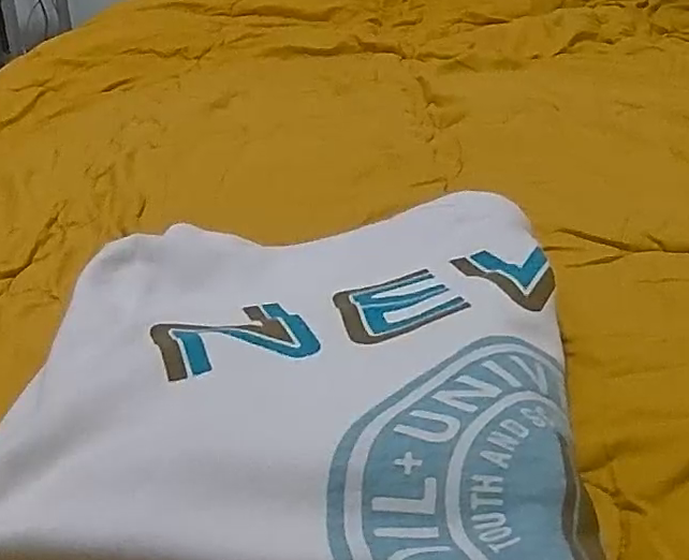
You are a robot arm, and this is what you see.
Question: what's the real distance the spot at pixel (280, 418) to the spot at pixel (281, 27)
Answer in mm. Leave out the unit.
Answer: 1340

Question: Looking at this photo, is the spot at pixel (56, 91) or the spot at pixel (166, 343) farther from where the picture was taken?
Answer: spot at pixel (56, 91)

Question: I'm trying to figure out if the spot at pixel (281, 27) or the spot at pixel (454, 127) is closer to the camera. Which?
Answer: spot at pixel (454, 127)

Question: How far does the camera sit from the spot at pixel (280, 418), in mm? Leave out the unit.
Answer: 298

Question: Depth-wise, which is further back, the spot at pixel (170, 1) or the spot at pixel (665, 216)?
Answer: spot at pixel (170, 1)

